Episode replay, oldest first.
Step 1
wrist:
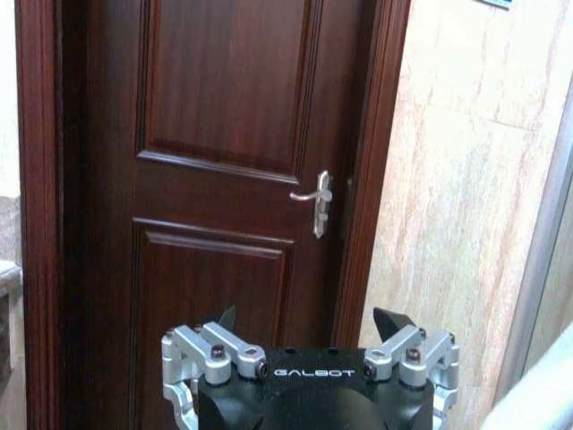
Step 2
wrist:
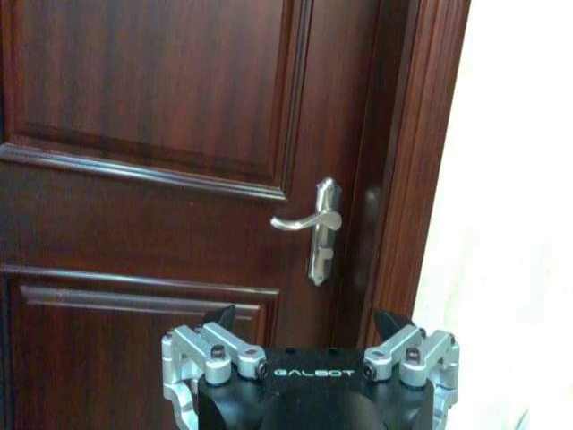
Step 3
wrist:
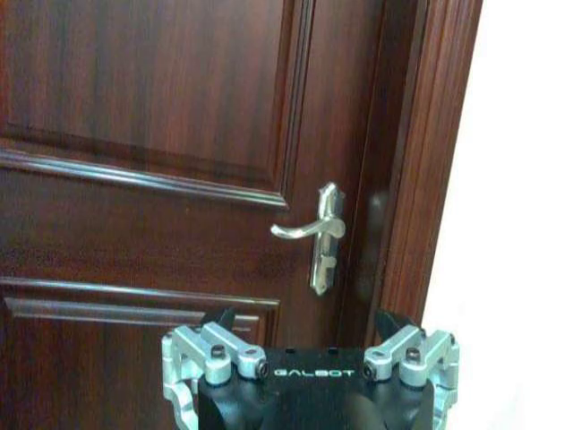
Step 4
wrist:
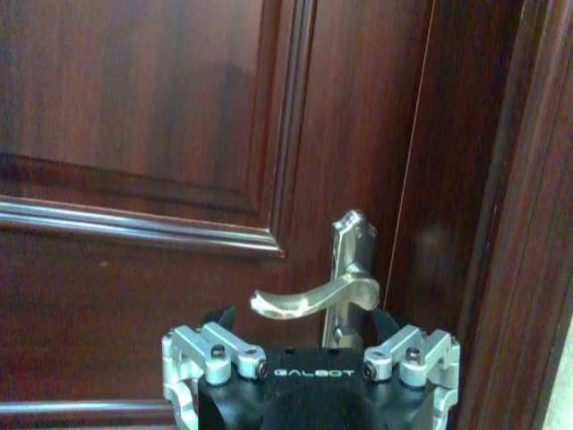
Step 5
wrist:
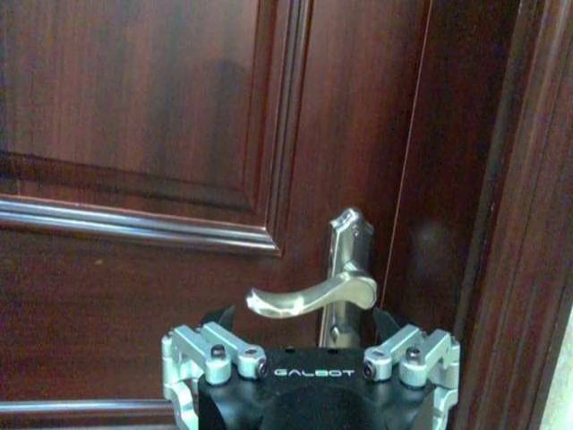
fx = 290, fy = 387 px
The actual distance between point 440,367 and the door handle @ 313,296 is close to 11.8 centimetres.
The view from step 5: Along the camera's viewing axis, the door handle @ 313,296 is 24.5 centimetres out.
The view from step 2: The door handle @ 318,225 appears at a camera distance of 49.6 centimetres.
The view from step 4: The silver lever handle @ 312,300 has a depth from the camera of 24.6 centimetres.
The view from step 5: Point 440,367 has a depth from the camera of 14.0 centimetres.
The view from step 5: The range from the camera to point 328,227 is 28.7 centimetres.
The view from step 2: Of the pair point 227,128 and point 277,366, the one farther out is point 227,128.
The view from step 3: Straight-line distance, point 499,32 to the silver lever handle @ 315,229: 32.2 centimetres.
